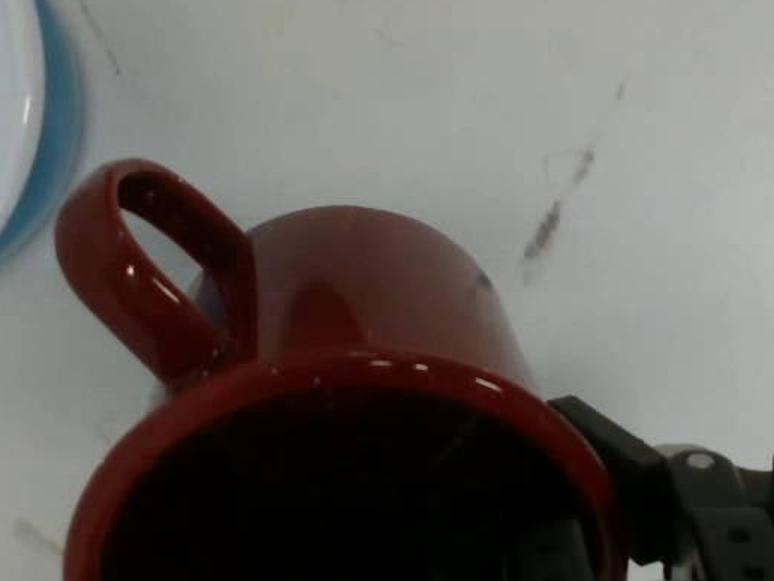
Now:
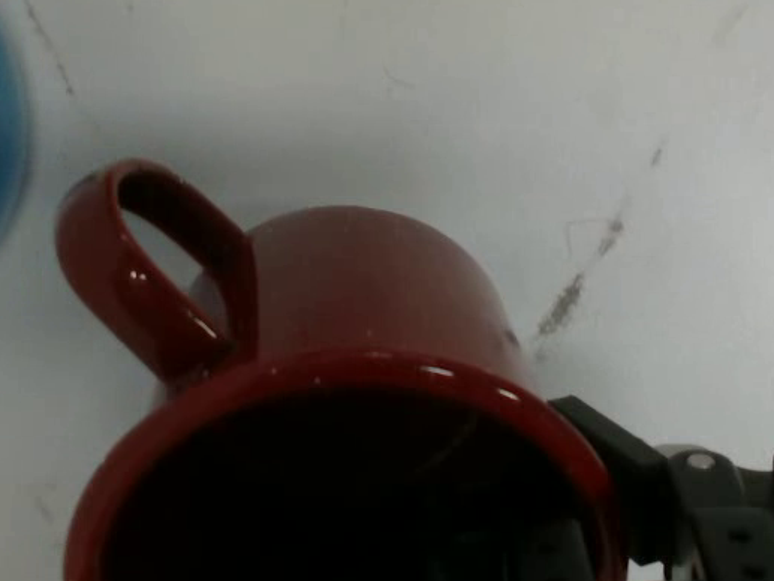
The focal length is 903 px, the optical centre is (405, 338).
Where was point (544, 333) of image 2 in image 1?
[529, 257]
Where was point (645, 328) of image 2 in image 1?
[620, 247]
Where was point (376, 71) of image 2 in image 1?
[371, 35]
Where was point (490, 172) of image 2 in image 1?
[474, 117]
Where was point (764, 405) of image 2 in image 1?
[732, 311]
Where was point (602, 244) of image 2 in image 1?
[577, 174]
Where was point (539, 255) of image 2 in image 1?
[521, 187]
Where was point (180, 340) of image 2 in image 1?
moved
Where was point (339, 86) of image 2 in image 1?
[340, 51]
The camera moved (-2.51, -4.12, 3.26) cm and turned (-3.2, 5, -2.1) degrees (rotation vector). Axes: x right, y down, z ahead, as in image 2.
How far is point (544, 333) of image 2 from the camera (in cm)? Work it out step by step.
Match in image 1: (529, 257)
Lens distortion: small
Without the rotation = (529, 257) rotated by (3.2, -5, 2.1) degrees = (454, 210)
Parallax in y = 210 - 333 = -123 px
Pixels from centre = 210 - 338 = -128 px
Depth = (focal length * move down - pixels from centre * move ahead) / parallax = (903 * (-4.12) - (-128) * 3.26) / (-123) = (-3720.36 - (-417.28)) / (-123) = -3303.08 / (-123) = 26.9 cm
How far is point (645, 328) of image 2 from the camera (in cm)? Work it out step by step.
Match in image 1: (620, 247)
Lens distortion: small
Without the rotation = (620, 247) rotated by (3.2, -5, 2.1) degrees = (543, 204)
Parallax in y = 204 - 328 = -124 px
Pixels from centre = 204 - 338 = -134 px
Depth = (focal length * move down - pixels from centre * move ahead) / parallax = (903 * (-4.12) - (-134) * 3.26) / (-124) = (-3720.36 - (-436.84)) / (-124) = -3283.52 / (-124) = 26.5 cm
